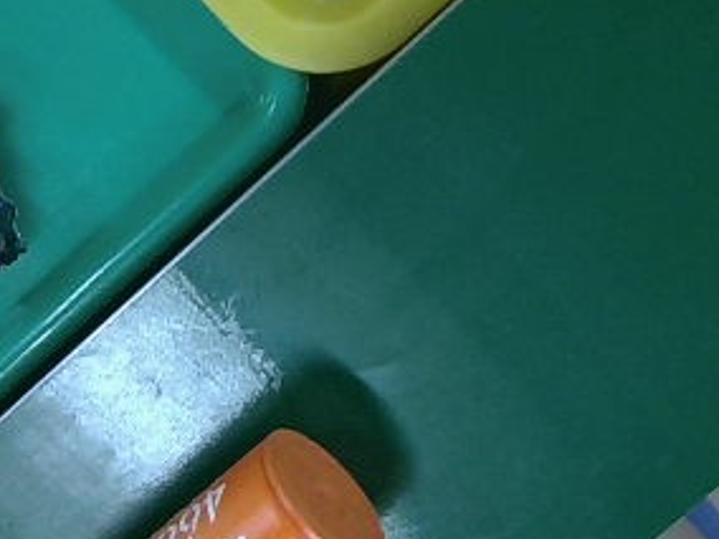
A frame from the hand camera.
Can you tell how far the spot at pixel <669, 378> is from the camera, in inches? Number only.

12.6

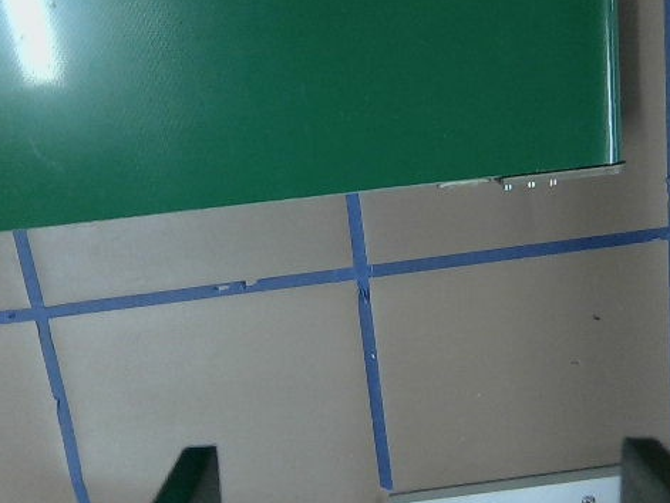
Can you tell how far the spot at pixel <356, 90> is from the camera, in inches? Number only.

15.5

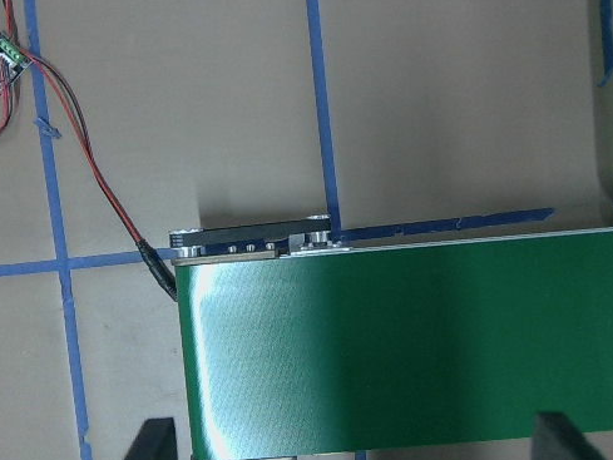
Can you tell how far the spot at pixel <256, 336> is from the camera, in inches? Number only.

17.0

